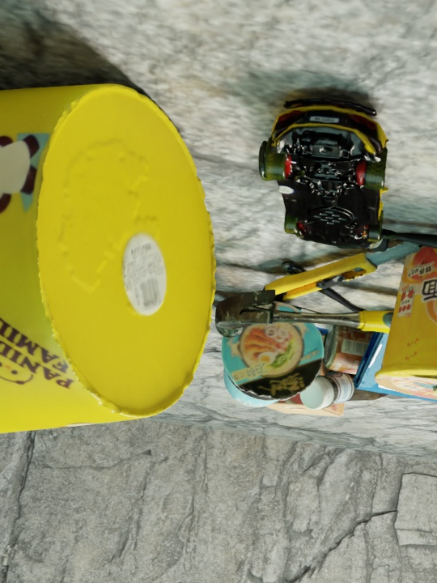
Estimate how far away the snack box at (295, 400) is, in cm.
99.1
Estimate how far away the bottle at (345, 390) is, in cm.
92.7
